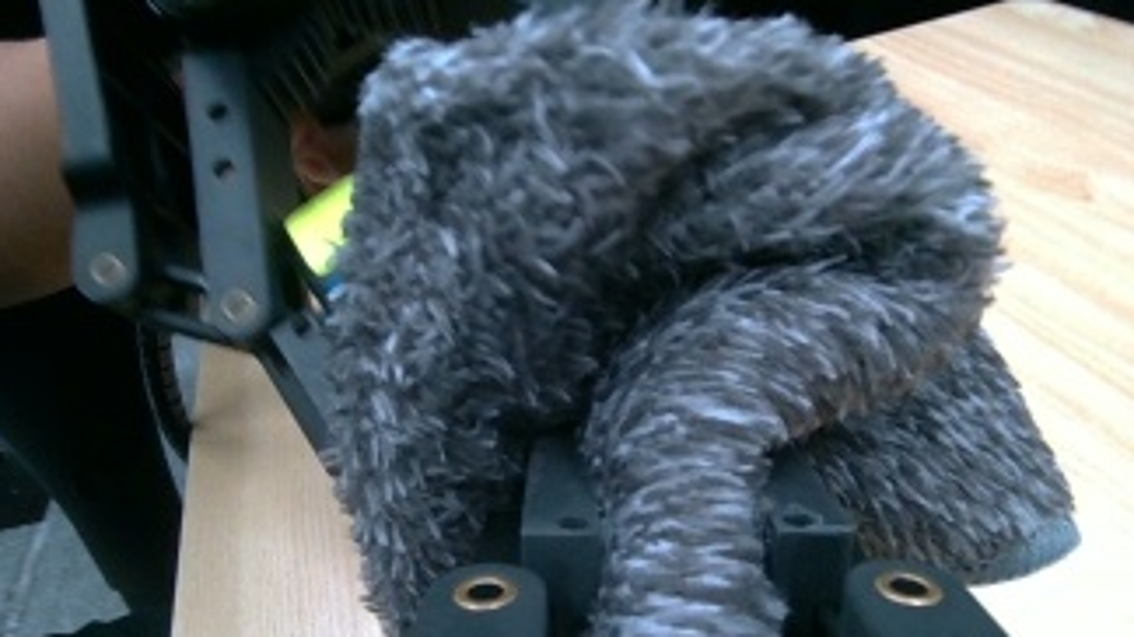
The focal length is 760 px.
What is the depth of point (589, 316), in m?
0.082
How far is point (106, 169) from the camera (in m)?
0.113
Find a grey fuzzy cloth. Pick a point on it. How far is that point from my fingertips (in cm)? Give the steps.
Where the fingertips would meet: at (650, 457), depth ≈ 11.2 cm
Grey fuzzy cloth: at (670, 253), depth ≈ 8.1 cm
Ahead = object depth − fingertip depth = 8.1 − 11.2 = -3.1 cm
Right of the fingertips ≈ 0.0 cm
Down from the fingertips ≈ -2.3 cm
Total distance = √(ahead² + right² + down²) = √((-3.1)² + 0.0² + (-2.3)²) = 3.9 cm
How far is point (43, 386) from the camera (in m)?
0.435
